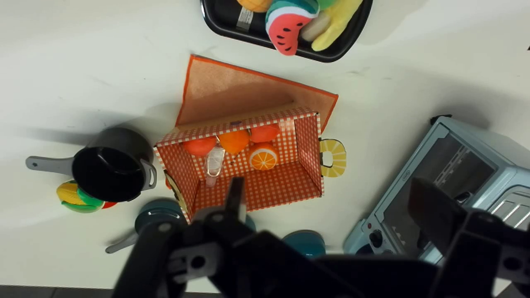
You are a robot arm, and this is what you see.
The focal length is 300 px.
Is the width of the orange slice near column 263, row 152 smaller than 31 mm?
No
To reach the black tray near column 216, row 15, which way would the black pot near column 111, row 169 need to slide across the image, right or left?
right
Which direction, right or left, gets the black pot near column 111, row 169 over to the orange slice?
right
To reach the black pot near column 111, row 169, which vertical direction in the picture must the black tray near column 216, row 15 travel?
down
Using the black tray near column 216, row 15 as the origin, is the orange slice up or down along the image's vertical axis?
down
